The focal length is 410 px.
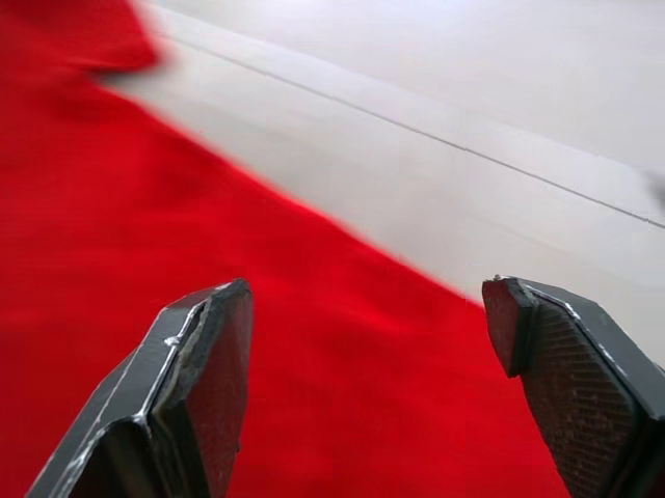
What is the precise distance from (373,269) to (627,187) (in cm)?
11.0

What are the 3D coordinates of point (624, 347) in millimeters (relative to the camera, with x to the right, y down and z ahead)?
(46, 16, 63)

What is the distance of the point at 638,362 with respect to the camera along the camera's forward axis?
0.199 ft

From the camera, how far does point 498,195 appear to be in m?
0.162

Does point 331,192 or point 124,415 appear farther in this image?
point 331,192

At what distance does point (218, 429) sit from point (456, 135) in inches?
6.13

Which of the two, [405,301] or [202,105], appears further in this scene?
[202,105]

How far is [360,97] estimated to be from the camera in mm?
194

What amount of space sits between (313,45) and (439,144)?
93 millimetres

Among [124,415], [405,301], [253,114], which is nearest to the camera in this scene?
[124,415]

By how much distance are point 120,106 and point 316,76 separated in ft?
0.313

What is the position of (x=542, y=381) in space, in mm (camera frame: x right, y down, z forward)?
(41, 26, 78)

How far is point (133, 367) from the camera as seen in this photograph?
0.199 feet

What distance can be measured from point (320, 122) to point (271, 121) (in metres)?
0.023

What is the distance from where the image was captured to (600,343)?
0.064m

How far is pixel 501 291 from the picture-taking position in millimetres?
89

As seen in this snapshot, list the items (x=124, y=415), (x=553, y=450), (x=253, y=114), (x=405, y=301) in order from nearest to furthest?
(x=124, y=415) < (x=553, y=450) < (x=405, y=301) < (x=253, y=114)

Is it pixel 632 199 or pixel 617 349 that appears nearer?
pixel 617 349

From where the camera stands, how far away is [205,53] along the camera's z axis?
0.216 m

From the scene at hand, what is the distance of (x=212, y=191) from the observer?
0.543 feet

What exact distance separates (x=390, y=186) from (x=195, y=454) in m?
0.127

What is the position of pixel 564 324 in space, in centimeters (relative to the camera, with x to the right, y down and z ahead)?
(4.0, 1.3, 7.0)

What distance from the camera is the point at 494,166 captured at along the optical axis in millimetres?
169
